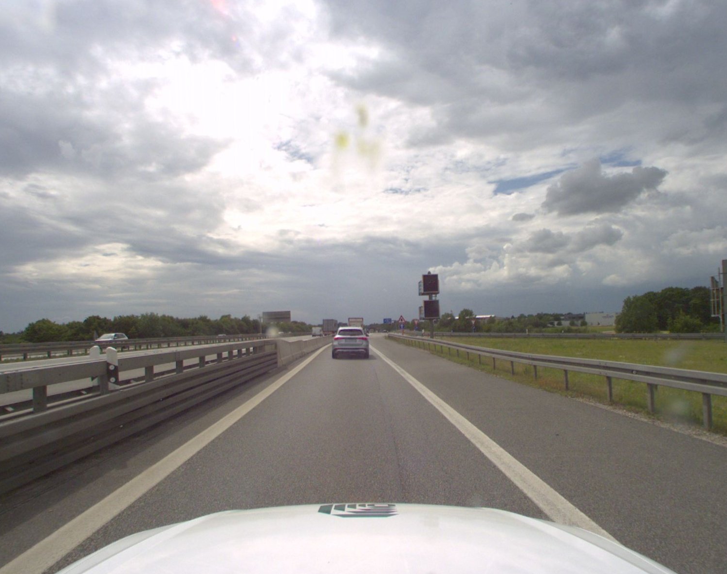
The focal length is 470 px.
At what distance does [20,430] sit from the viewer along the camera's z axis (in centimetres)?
403

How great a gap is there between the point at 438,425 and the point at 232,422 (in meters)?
3.35

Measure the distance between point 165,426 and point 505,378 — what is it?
1017 centimetres

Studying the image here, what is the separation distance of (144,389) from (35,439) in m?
2.45

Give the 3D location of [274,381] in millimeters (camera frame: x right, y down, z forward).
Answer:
(-2605, 2720, 13432)

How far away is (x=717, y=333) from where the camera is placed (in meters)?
46.0

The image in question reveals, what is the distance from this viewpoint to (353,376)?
47.9 ft

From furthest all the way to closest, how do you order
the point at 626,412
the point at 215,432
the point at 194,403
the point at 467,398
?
1. the point at 467,398
2. the point at 194,403
3. the point at 626,412
4. the point at 215,432

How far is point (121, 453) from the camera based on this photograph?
5733 mm

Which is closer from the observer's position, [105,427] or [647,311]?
[105,427]

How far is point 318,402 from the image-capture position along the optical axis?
31.1 feet

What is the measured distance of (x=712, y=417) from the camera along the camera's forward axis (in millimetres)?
7502

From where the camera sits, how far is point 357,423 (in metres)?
7.34

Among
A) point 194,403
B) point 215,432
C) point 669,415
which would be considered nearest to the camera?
point 215,432

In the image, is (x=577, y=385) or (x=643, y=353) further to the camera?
(x=643, y=353)

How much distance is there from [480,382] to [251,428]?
24.6 feet

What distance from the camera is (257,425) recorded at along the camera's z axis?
7.38 metres

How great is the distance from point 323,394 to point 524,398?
4.37m

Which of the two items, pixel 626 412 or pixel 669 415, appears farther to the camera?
pixel 626 412

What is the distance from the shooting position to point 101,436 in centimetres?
583

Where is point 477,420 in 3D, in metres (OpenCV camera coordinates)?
(1.80, 2.11, 7.42)

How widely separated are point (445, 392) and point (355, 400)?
2.34 metres

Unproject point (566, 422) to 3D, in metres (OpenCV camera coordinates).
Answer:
(3.10, 2.07, 7.20)
